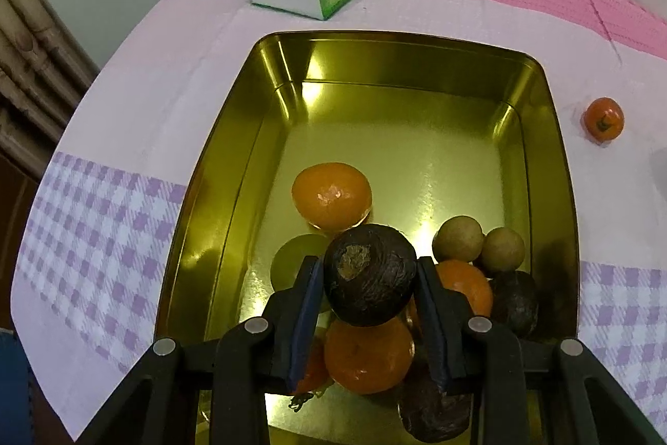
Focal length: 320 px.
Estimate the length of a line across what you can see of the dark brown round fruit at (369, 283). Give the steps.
Physical span ≈ 3.8 cm
Endpoints: (369, 224), (369, 326)
Span in pixels = 326 - 224 = 102 px
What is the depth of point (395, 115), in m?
0.200
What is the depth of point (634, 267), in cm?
14.9
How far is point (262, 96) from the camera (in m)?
0.189
